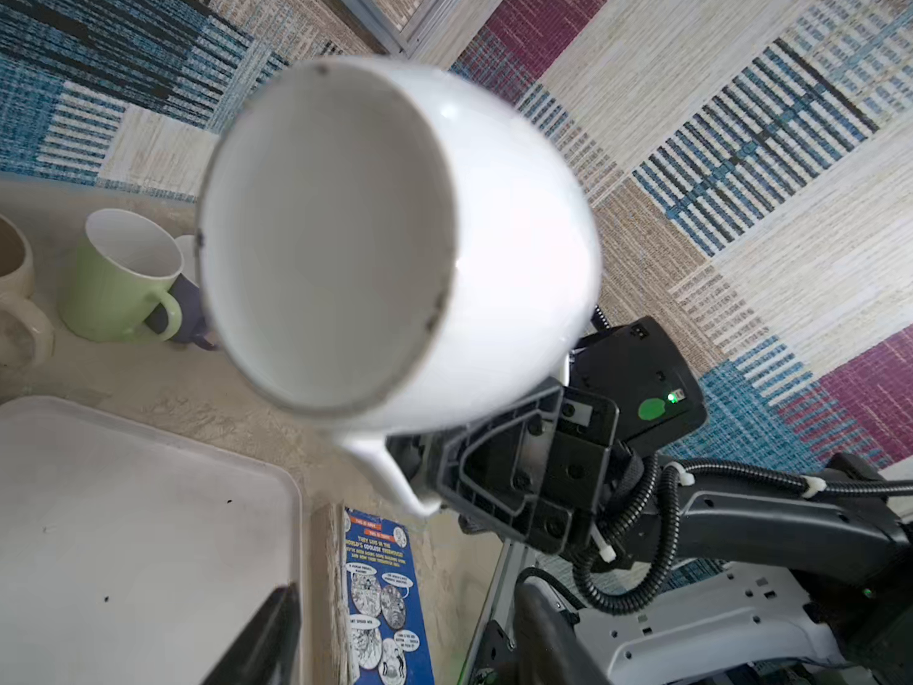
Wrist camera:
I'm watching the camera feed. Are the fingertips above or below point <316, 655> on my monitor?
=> above
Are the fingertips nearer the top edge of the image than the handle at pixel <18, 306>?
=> no
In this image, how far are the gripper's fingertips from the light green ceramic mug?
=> approx. 37.8 centimeters
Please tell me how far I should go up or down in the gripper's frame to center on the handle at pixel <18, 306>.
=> 3.4 centimeters down
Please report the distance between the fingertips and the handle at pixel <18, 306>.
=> approx. 35.4 centimeters
